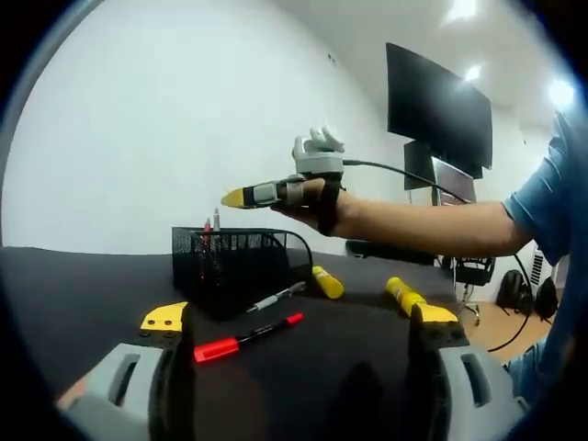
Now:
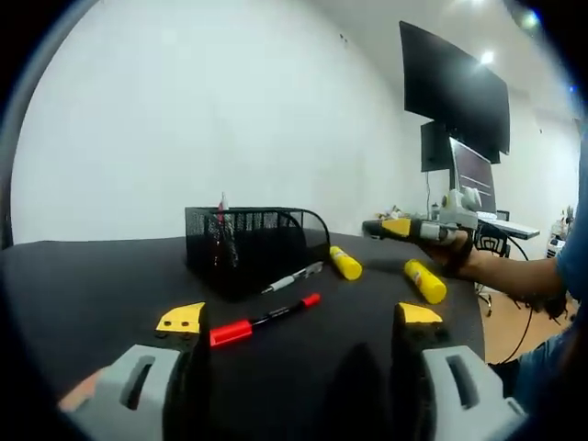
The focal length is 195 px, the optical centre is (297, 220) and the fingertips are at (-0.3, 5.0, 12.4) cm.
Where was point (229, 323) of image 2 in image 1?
[216, 340]
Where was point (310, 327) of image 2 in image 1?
[297, 343]
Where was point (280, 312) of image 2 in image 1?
[265, 330]
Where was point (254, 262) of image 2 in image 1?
[239, 280]
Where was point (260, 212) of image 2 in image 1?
[244, 234]
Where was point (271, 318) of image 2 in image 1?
[257, 335]
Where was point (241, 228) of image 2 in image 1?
[226, 247]
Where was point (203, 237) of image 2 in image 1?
[189, 255]
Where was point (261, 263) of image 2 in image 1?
[245, 281]
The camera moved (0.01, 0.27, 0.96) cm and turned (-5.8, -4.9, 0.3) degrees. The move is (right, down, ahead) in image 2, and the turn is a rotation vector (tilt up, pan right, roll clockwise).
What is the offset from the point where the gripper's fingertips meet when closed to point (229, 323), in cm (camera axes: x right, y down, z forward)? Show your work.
Match in image 1: (216, 340)
Lens distortion: too large to triangulate
Estimated depth ≈ 15.6 cm
Right of the camera ≈ -6.4 cm
Down from the camera ≈ 9.6 cm
From the fingertips = (right, down, depth) - fingertips = (-6.4, 9.6, 15.6) - (-0.3, 5.0, 12.4) = (-6.1, 4.6, 3.2) cm
Between the fingers? no
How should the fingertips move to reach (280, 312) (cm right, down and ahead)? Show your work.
Match in image 1: (265, 330)
Lens distortion: too large to triangulate
Estimated depth ≈ 17.3 cm
Right of the camera ≈ -1.7 cm
Down from the camera ≈ 8.9 cm
From the fingertips = (right, down, depth) - fingertips = (-1.7, 8.9, 17.3) - (-0.3, 5.0, 12.4) = (-1.4, 3.9, 4.9) cm
Between the fingers? no
